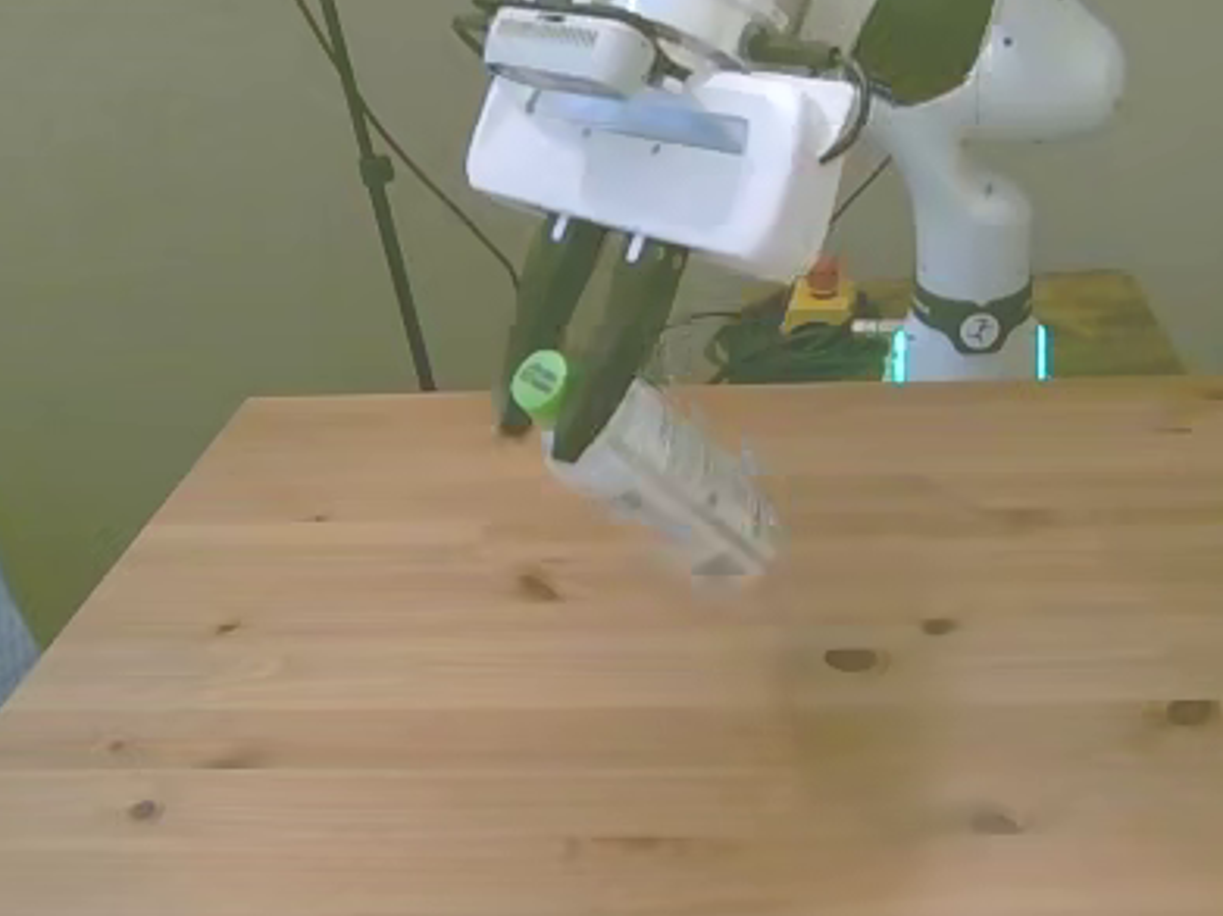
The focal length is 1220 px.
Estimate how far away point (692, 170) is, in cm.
49.9
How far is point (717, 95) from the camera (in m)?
0.499
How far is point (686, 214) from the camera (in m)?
0.495
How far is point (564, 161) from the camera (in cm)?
54.3
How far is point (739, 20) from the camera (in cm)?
50.5
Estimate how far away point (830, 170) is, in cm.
49.1
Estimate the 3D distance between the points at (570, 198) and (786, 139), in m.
0.116
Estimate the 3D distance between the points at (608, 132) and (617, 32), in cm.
4.2
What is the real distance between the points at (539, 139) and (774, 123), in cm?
13.4
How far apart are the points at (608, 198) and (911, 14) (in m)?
0.181
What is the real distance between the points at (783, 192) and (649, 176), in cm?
7.1
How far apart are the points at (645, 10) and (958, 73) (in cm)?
18.4
